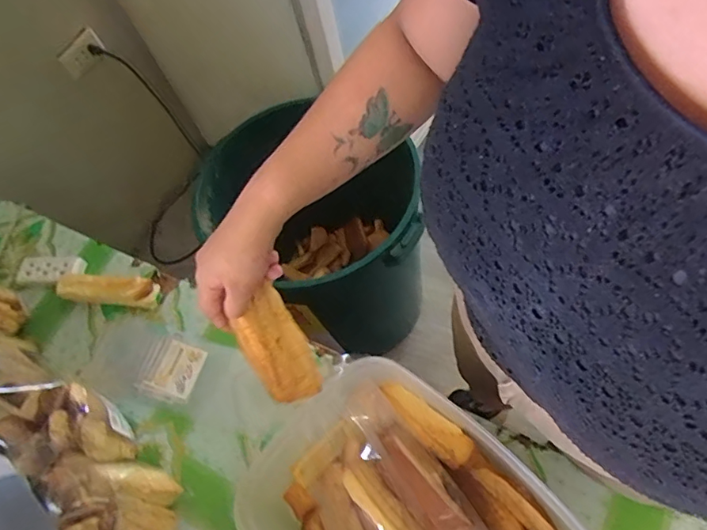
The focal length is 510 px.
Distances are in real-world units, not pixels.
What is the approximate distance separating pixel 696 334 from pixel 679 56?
0.313ft

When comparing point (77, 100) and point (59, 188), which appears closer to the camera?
point (77, 100)

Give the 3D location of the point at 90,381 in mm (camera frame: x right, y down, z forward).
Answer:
(-374, 167, 753)

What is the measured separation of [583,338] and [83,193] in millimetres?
1700

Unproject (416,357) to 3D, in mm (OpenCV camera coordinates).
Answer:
(162, 237, 1292)

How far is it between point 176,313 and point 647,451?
0.687 meters

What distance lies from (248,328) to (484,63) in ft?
1.065

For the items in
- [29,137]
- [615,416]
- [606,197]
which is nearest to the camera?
[606,197]

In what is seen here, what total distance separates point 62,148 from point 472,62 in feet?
4.706

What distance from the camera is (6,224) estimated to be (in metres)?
0.909

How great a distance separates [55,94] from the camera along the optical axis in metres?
1.247

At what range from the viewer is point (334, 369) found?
2.300 ft

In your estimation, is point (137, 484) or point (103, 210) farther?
point (103, 210)

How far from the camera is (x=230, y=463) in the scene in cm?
67.7

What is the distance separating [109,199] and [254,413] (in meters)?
1.274

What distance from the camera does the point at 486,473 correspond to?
534 millimetres

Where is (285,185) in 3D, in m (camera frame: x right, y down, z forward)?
(-0.054, -0.063, 0.408)

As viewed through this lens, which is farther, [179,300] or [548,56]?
[179,300]

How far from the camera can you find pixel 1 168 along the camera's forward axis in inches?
52.23

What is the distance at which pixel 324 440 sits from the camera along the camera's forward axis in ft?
1.999

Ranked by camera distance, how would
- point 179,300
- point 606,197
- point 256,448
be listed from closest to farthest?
point 606,197 → point 256,448 → point 179,300

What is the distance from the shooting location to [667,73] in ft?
0.551

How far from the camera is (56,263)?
837mm
